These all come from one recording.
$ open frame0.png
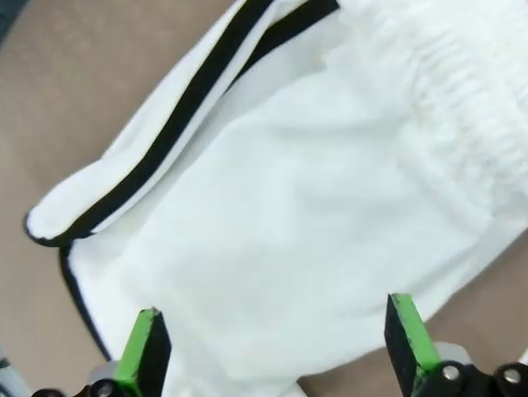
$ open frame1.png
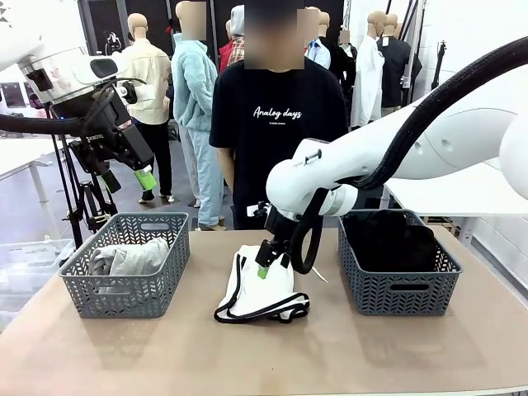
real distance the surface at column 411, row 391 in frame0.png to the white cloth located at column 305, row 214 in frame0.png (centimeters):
9
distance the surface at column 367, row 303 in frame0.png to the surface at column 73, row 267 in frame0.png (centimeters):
17
